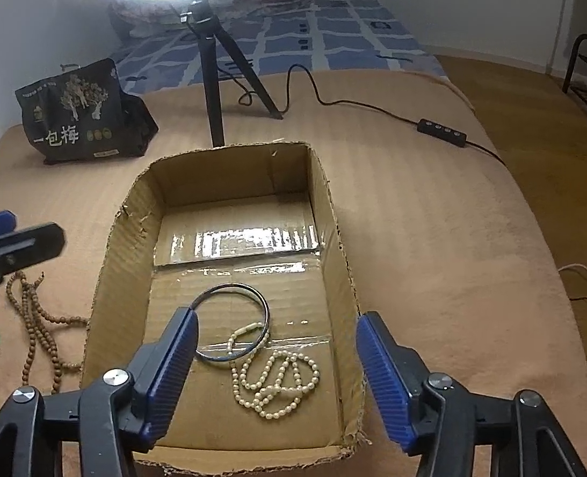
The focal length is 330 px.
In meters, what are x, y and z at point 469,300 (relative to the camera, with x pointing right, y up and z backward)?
(0.154, -0.054, -0.257)

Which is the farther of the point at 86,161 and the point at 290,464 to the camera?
the point at 86,161

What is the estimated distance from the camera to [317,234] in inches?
11.82

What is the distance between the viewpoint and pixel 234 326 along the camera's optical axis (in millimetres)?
253

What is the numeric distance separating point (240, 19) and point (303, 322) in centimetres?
106.9

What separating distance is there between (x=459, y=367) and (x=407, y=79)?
0.496 m

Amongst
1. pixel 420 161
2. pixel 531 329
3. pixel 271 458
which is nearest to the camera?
pixel 271 458

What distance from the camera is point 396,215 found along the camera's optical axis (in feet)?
1.057

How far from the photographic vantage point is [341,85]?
0.514m

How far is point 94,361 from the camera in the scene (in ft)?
0.608

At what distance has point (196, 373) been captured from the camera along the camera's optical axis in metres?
0.228

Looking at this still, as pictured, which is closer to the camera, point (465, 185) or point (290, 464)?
point (290, 464)

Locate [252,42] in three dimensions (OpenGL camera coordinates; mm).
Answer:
(-103, 514, -757)

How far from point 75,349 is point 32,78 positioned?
82.1cm

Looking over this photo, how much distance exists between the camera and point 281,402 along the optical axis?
21.1 cm

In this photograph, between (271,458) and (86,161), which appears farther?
(86,161)

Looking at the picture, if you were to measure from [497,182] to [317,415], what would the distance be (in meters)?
0.331

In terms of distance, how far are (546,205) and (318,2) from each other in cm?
108.4

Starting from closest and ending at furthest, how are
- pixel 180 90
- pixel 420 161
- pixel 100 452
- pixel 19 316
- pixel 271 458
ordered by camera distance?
pixel 100 452
pixel 271 458
pixel 19 316
pixel 420 161
pixel 180 90

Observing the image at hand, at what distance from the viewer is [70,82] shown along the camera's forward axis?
1.147 feet

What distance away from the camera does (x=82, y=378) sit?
6.68 inches

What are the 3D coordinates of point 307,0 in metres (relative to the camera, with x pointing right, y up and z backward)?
(0.061, 0.818, -0.926)

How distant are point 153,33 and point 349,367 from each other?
4.110 feet
